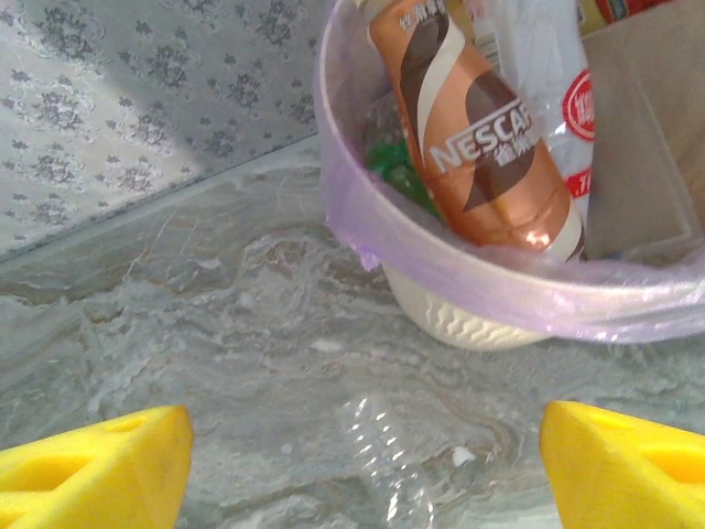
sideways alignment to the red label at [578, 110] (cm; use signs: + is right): 10.6
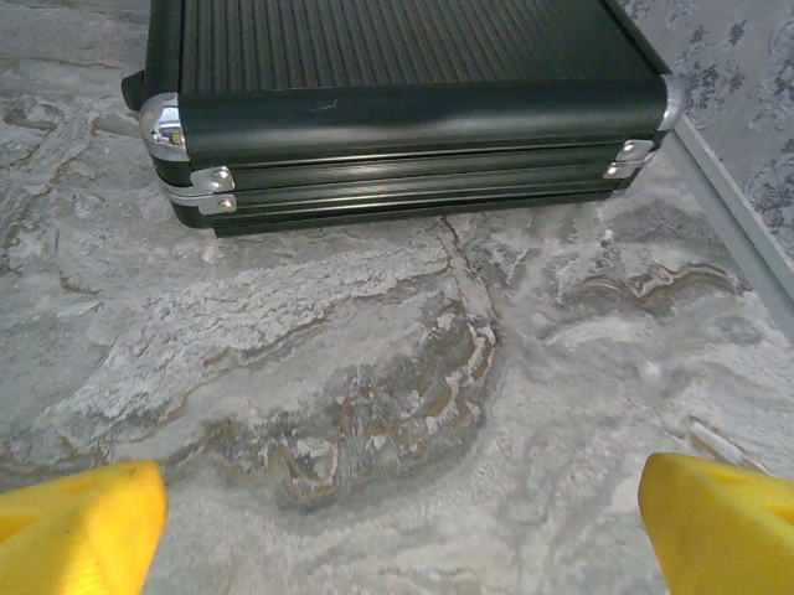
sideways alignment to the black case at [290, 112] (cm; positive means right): -3.7
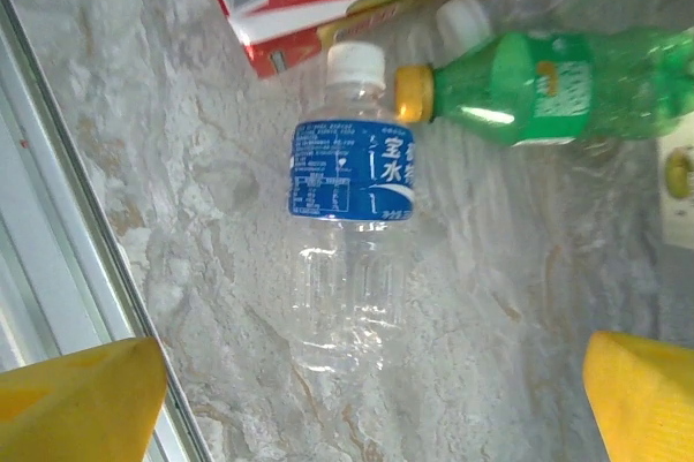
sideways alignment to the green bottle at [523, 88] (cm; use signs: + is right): 7.4
